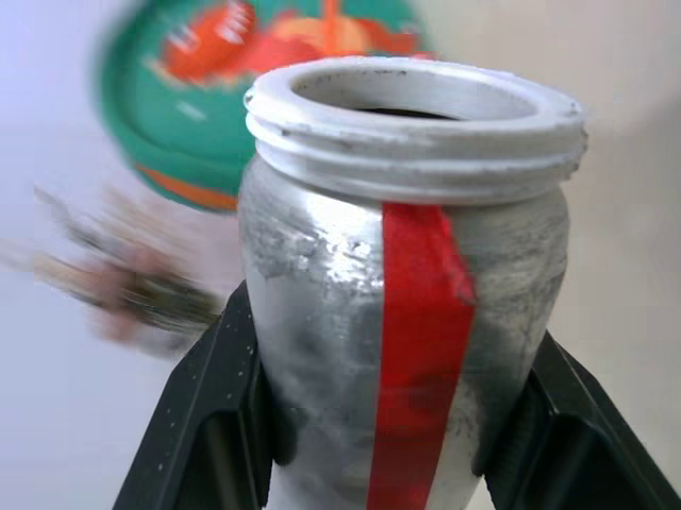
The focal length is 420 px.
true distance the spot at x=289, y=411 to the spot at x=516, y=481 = 0.04 m
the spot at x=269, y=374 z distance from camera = 0.06 m
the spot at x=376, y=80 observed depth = 0.07 m
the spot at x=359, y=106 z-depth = 0.07 m
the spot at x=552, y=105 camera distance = 0.06 m
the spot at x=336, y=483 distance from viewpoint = 0.06 m
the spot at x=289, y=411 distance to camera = 0.06 m
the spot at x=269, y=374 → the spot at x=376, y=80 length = 0.05 m
